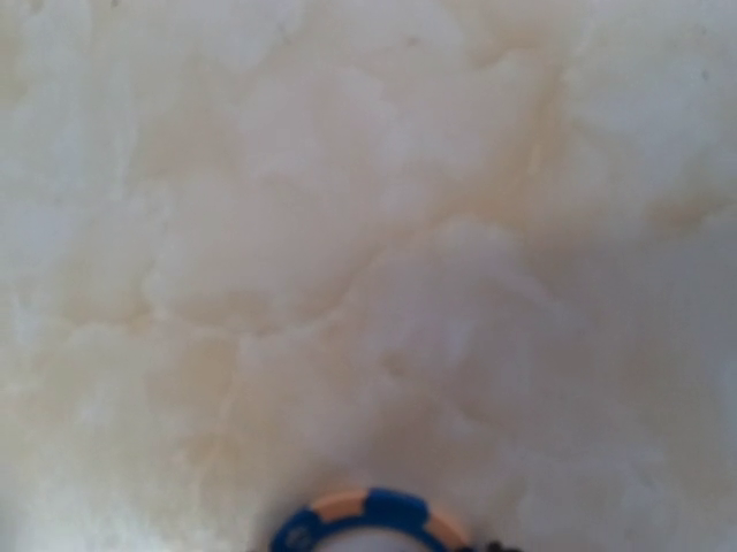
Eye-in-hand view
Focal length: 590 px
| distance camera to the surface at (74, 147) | 9.9 centimeters |
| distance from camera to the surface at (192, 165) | 9.8 centimeters |
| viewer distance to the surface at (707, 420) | 9.3 centimeters |
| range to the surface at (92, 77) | 9.9 centimeters |
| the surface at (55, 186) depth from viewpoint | 10.0 centimeters |
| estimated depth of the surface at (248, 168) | 9.8 centimeters |
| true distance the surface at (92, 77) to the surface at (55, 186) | 2.1 centimeters |
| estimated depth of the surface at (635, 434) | 9.4 centimeters |
